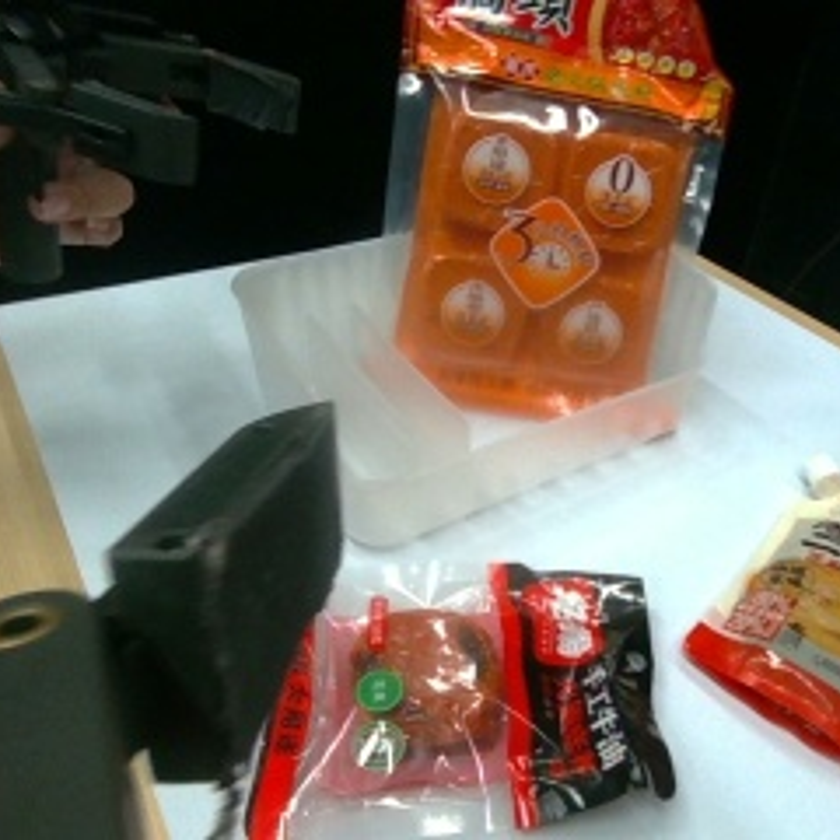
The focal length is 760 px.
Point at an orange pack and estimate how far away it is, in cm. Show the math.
Location: (575, 92)
Endpoints: (418, 202), (701, 211)
Apparent size = sqrt((701 - 418)^2 + (211 - 202)^2) = 283 px
True size: about 16.1 cm
Depth = focal length * true size / apparent size = 760 * 16.1 / 283 = 43.2 cm
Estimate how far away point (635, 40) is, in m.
0.413
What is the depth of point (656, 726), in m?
0.293
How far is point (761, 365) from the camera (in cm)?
53.3
